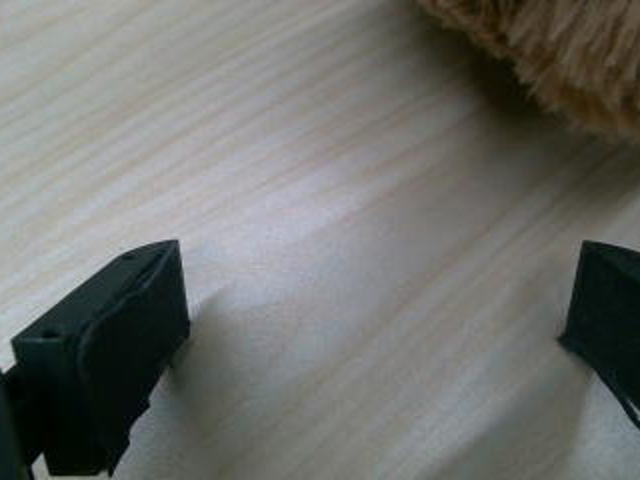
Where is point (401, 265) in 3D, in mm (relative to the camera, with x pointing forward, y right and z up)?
(108, 20, -6)

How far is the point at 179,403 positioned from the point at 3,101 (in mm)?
113

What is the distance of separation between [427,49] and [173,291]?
0.112m

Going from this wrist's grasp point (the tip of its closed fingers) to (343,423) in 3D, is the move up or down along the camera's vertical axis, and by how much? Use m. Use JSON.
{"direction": "down", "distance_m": 0.032}

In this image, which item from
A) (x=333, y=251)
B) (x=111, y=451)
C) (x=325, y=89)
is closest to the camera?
(x=111, y=451)

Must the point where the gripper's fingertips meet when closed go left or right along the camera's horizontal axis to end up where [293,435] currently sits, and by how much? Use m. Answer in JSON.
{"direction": "left", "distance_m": 0.020}

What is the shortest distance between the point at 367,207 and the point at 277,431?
5.9cm

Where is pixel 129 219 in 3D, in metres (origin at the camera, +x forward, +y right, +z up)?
(0.118, -0.051, 0.006)

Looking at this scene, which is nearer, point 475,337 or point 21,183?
point 475,337

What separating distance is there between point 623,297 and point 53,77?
168 millimetres

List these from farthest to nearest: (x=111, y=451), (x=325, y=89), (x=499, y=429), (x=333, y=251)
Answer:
(x=325, y=89) > (x=333, y=251) > (x=499, y=429) > (x=111, y=451)

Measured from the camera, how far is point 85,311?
64 millimetres

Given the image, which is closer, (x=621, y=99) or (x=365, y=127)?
(x=621, y=99)

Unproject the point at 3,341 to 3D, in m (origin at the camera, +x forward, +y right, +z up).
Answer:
(0.104, -0.074, -0.024)

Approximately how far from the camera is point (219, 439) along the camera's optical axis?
0.093 metres

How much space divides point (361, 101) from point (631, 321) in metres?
0.093

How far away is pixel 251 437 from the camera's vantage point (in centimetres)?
9.3

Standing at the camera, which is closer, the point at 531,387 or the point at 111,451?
the point at 111,451

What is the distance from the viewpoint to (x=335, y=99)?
13.3 cm

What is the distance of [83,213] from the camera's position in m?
0.119

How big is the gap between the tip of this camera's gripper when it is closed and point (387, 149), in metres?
0.036

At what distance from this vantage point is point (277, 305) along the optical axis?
105 mm

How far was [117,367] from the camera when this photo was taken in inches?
2.62

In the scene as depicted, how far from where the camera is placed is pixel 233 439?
93 millimetres

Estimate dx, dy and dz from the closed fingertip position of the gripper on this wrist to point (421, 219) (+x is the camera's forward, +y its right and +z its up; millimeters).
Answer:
(1, 12, 13)

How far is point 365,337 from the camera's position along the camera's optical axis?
0.101 meters
